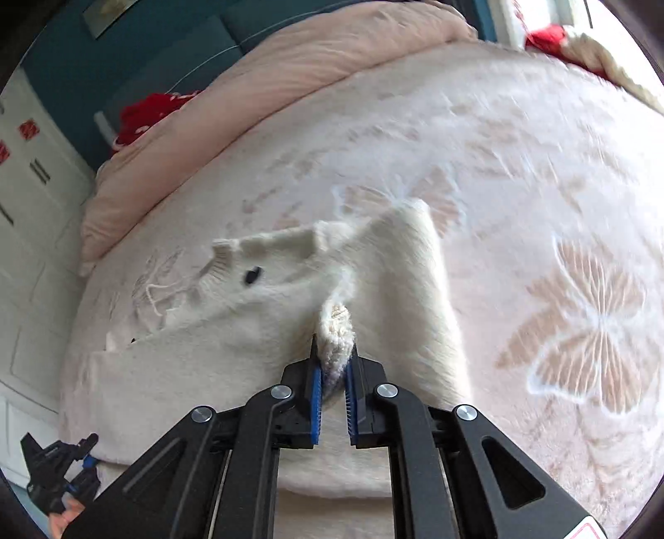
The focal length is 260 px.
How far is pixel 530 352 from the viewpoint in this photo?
116 millimetres

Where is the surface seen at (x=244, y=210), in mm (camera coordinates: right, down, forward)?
(-118, -94, 326)

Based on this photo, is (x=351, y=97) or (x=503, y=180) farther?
(x=351, y=97)

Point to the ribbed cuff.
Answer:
(337, 331)

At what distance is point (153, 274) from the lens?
1.160ft

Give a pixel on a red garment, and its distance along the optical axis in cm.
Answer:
(144, 112), 69.8 cm

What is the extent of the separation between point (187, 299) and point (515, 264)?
32.5 cm

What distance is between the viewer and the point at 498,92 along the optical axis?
29.1 cm

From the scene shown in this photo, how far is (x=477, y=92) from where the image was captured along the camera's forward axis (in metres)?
0.308

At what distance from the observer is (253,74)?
0.562 m

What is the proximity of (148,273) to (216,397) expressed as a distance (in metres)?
0.311

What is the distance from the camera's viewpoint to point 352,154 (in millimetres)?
303

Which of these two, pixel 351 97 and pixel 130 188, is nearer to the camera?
pixel 351 97

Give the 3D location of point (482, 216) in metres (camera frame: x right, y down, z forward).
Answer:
(0.122, -0.052, 0.181)

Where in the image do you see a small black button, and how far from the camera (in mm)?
(252, 275), 236 mm

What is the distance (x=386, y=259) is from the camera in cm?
16.6

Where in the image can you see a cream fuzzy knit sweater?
[232,331]

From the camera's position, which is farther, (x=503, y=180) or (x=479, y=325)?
(x=503, y=180)

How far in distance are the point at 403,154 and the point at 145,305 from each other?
1.345 feet

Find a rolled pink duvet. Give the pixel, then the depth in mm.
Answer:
[290, 71], 567 mm

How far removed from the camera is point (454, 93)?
32.8 centimetres

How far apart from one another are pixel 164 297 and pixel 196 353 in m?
0.134
